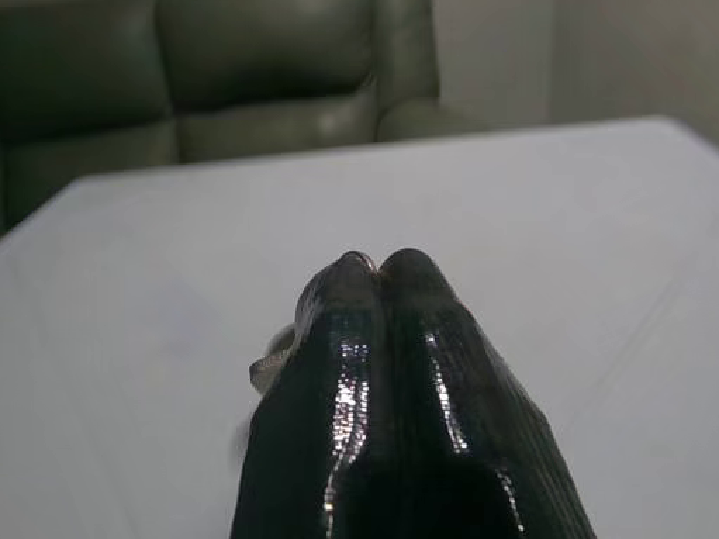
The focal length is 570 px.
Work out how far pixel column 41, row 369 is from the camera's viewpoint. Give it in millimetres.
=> 386
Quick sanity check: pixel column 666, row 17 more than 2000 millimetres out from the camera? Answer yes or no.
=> No.
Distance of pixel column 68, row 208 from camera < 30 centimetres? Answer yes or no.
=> No.
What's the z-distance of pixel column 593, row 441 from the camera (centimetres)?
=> 28.8
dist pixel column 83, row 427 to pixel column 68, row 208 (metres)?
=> 0.559
